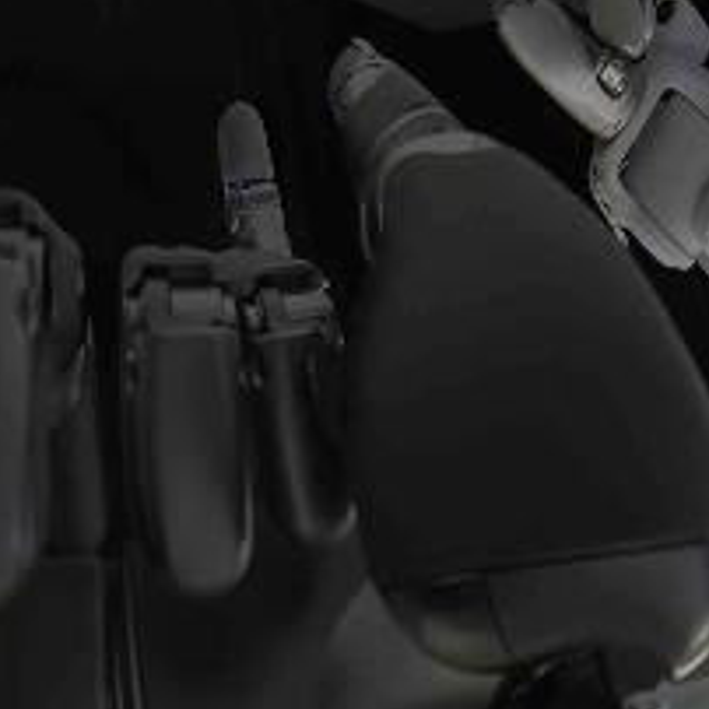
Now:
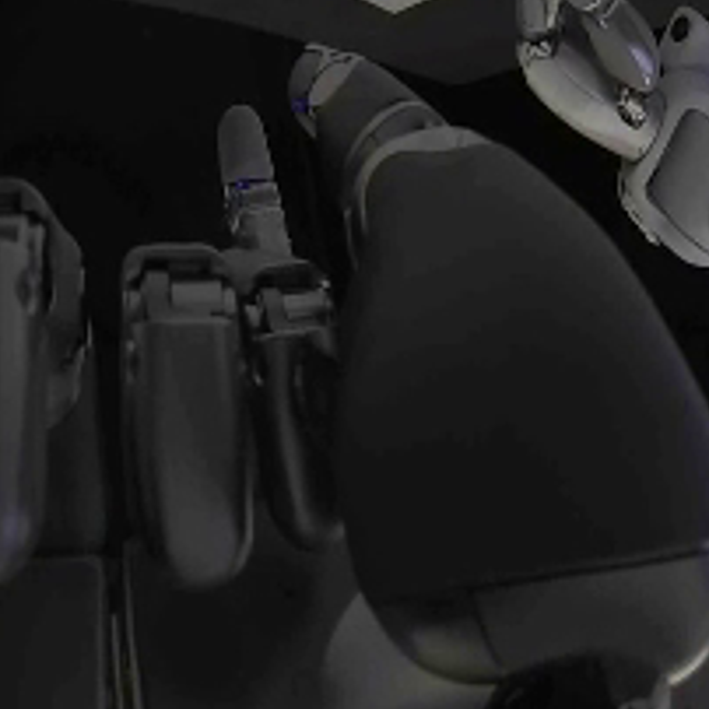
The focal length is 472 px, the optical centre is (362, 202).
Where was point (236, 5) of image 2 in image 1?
out of view
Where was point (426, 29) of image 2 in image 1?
out of view
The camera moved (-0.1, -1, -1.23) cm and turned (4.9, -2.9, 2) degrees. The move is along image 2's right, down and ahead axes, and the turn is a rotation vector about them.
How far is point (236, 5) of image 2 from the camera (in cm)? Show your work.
Same point in image 1: out of view, so can't triangulate
Depth by eye ≈ 39.6 cm
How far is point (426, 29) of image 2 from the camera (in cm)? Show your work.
Same point in image 1: out of view, so can't triangulate
Depth by eye ≈ 56.0 cm
